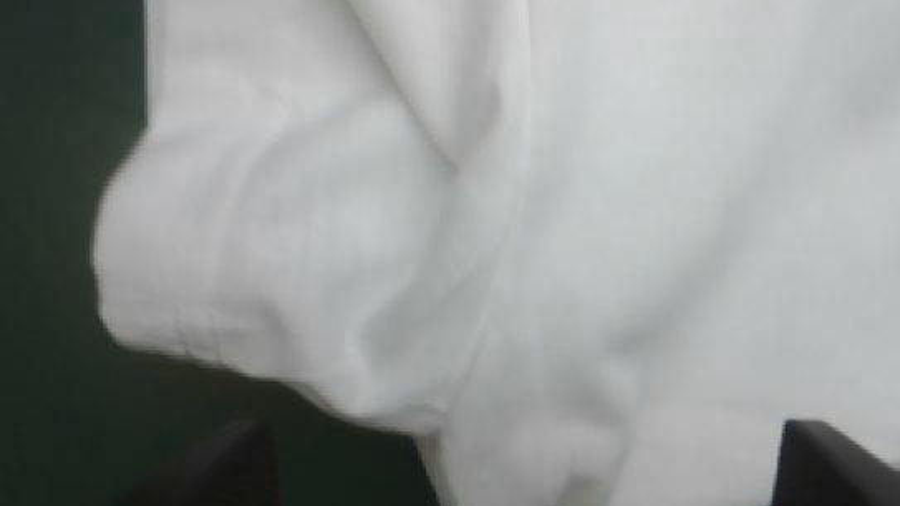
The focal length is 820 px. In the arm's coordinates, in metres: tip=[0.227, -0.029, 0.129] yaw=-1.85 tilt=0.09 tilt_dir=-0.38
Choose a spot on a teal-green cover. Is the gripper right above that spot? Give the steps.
Teal-green cover: pixel (52, 155)
Going straight down, the gripper lands at: (527, 355)
Gap right in the picture ≈ -0.089 m
Gap up in the picture ≈ 0.043 m
Picture right, in the arm's axes = (cos(yaw), sin(yaw)) = (cos(-1.85), sin(-1.85)) = (-0.276, -0.961)
Picture up, in the arm's axes = (-sin(yaw), cos(yaw)) = (0.961, -0.276)
Move = gap right × picture right + gap up × picture up = -0.089 × (-0.276, -0.961) + 0.043 × (0.961, -0.276) = (0.066, 0.074) m
Target = tip + move = (0.227, -0.029) + (0.066, 0.074) = (0.293, 0.045) m
Length of the move = √(0.066² + 0.074²) = 0.099 m
Lined up (within 0.02 m)? 0.099 ≥ 0.02, so no
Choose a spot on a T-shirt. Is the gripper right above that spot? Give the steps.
T-shirt: pixel (745, 155)
Going straight down, the gripper lands at: (527, 355)
Gap right in the picture ≈ 0.044 m
Gap up in the picture ≈ 0.039 m
Picture right, in the arm's axes = (cos(yaw), sin(yaw)) = (cos(-1.85), sin(-1.85)) = (-0.276, -0.961)
Picture up, in the arm's axes = (-sin(yaw), cos(yaw)) = (0.961, -0.276)
Move = gap right × picture right + gap up × picture up = 0.044 × (-0.276, -0.961) + 0.039 × (0.961, -0.276) = (0.025, -0.053) m
Target = tip + move = (0.227, -0.029) + (0.025, -0.053) = (0.252, -0.082) m
Length of the move = √(0.025² + (-0.053)²) = 0.059 m
Lined up (within 0.02 m)? 0.059 ≥ 0.02, so no
